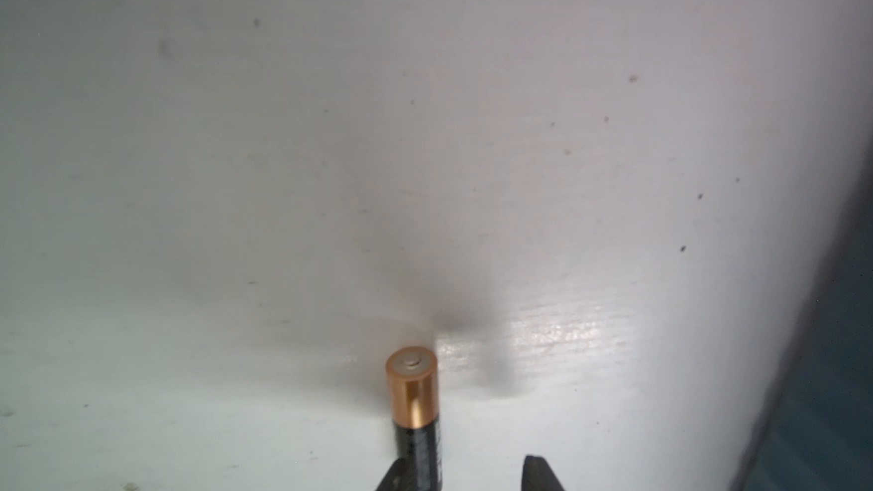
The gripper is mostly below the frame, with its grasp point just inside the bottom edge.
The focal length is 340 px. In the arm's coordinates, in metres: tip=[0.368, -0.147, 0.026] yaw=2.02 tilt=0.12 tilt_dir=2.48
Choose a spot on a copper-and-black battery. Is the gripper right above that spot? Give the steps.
Copper-and-black battery: at (413, 403)
Where the gripper would land: (469, 425)
Error right in the picture: about -0.016 m
Error up in the picture: about 0.021 m
Picture right, in the arm's axes = (cos(yaw), sin(yaw)) = (cos(2.02), sin(2.02)) = (-0.434, 0.901)
Picture up, in the arm's axes = (-sin(yaw), cos(yaw)) = (-0.901, -0.434)
Move = error right * picture right + error up * picture up = -0.016 * (-0.434, 0.901) + 0.021 * (-0.901, -0.434) = (-0.012, -0.024) m
New position = tip + move = (0.368, -0.147) + (-0.012, -0.024) = (0.356, -0.171) m
Distance to move = sqrt((-0.012)^2 + (-0.024)^2) = 0.027 m
Lined up (within 0.02 m)? 0.027 >= 0.02, so no
